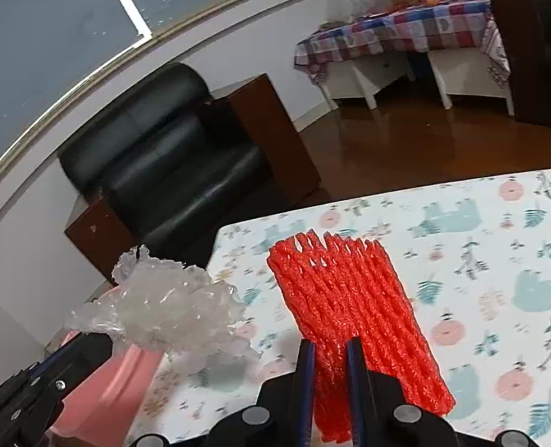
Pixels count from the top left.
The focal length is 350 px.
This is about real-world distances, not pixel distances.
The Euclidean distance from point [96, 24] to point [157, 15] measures 0.33 metres.
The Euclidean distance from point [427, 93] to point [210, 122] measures 1.20 metres.
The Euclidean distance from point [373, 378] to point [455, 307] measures 0.16 metres.
